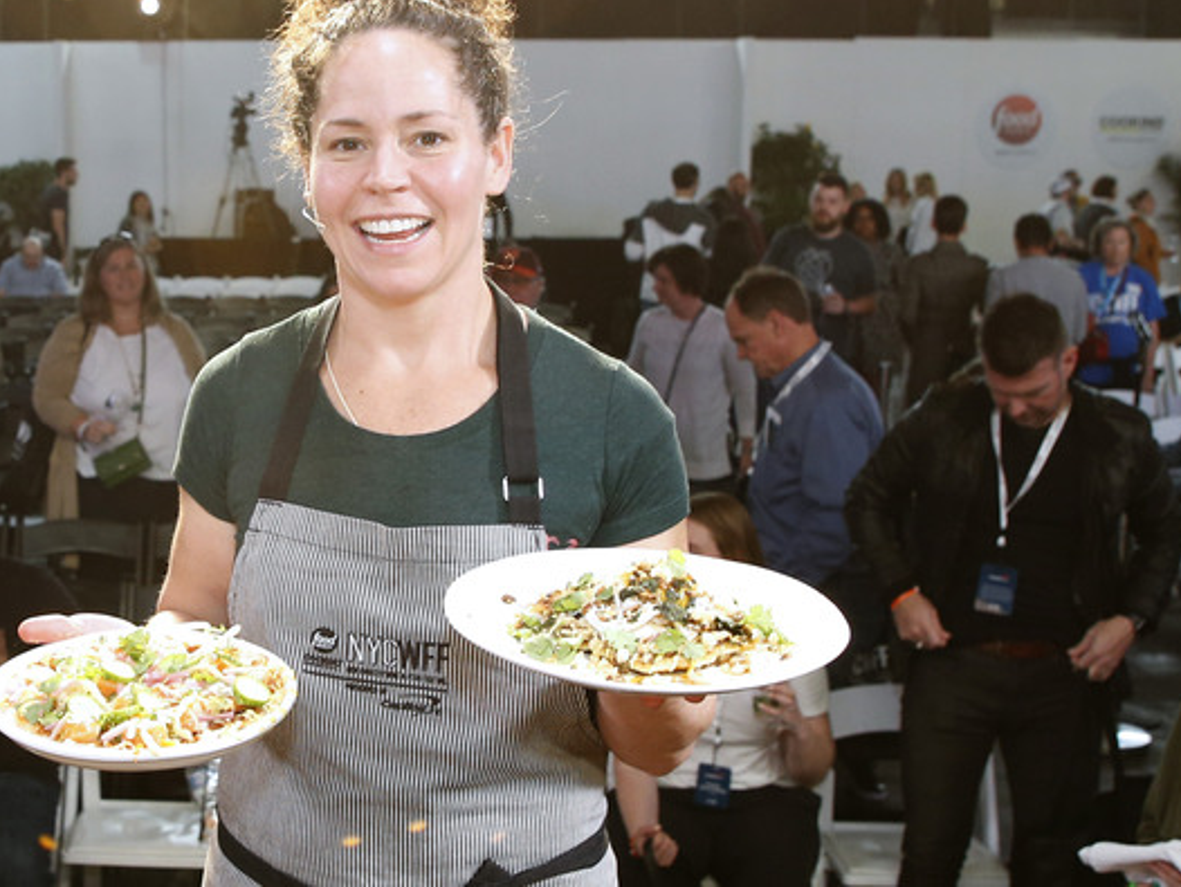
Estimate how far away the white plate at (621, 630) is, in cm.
141.9
